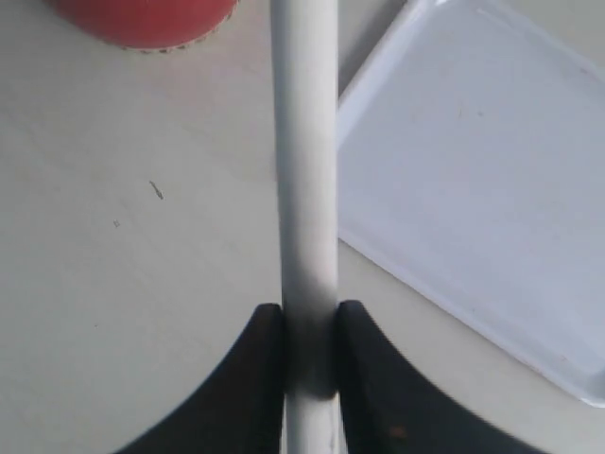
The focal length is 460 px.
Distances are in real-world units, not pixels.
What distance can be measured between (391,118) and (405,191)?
5.0cm

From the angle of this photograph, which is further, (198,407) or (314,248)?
(314,248)

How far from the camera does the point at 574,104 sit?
1.060ft

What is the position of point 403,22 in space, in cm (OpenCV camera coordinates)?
(6.9, -12.5, 31.6)

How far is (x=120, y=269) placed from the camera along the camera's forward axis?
11.55 inches

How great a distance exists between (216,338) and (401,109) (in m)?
0.192

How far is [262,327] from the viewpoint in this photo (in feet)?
0.328

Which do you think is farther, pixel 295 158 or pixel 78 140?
pixel 78 140

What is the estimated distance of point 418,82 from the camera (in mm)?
318

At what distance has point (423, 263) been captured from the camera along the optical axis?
30.5 cm

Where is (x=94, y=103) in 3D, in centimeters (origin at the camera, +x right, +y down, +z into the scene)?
(-13.3, -6.7, 30.2)

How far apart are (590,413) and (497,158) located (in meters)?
0.176

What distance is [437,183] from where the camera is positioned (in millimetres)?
311

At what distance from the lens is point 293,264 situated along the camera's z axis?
104 millimetres

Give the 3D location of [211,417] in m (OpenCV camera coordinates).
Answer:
(-0.013, 0.031, 0.069)

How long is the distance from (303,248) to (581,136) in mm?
296

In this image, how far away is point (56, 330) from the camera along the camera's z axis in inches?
11.30

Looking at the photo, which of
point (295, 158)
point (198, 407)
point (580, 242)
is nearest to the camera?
point (198, 407)

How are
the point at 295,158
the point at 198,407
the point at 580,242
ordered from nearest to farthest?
the point at 198,407 < the point at 295,158 < the point at 580,242

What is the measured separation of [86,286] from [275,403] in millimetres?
231

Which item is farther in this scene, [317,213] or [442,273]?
[442,273]

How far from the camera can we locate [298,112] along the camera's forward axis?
0.095 meters

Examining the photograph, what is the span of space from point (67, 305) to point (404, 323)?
0.693ft
